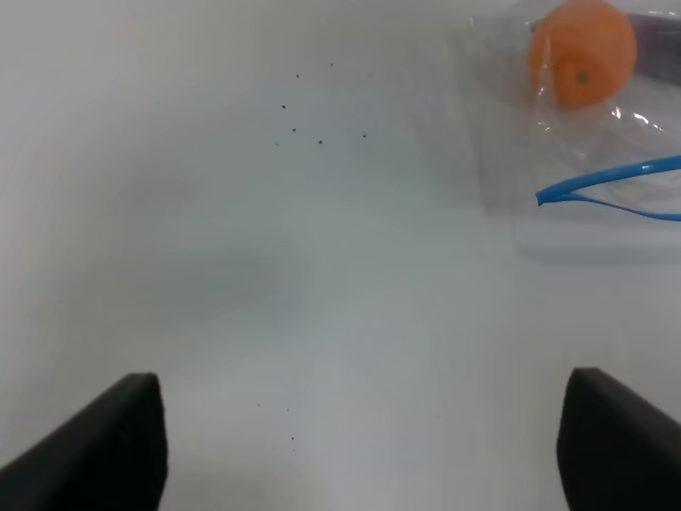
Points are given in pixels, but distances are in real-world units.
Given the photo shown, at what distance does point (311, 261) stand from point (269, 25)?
23.1 centimetres

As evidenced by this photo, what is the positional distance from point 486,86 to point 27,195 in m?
0.356

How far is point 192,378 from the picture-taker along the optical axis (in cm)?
40.3

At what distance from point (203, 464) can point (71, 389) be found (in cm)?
9.7

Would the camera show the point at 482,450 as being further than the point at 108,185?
No

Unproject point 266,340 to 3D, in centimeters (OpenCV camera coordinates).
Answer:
(-4.6, 5.7, 41.4)

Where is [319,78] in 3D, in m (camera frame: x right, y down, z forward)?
(-0.015, -0.139, 0.521)

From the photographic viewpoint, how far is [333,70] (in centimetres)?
52.6

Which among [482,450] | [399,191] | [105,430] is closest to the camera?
[105,430]

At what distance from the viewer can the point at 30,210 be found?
18.33 inches

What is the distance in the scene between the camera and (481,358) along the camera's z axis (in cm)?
40.5

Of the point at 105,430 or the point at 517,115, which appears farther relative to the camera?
the point at 517,115

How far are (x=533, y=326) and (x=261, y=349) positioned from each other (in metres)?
0.174

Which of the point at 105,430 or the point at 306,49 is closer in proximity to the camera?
the point at 105,430

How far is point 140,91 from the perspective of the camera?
1.701 feet

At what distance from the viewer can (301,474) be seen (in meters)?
0.374

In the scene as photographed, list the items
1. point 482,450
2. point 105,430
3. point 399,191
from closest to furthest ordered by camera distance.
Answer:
point 105,430
point 482,450
point 399,191

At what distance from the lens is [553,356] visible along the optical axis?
1.330ft

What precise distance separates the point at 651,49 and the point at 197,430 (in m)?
0.444

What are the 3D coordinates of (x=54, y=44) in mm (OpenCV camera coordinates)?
(-236, -172, 545)

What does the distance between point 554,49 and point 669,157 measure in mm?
119

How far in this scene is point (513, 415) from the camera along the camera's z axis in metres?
0.388

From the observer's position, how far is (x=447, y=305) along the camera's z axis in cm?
42.3
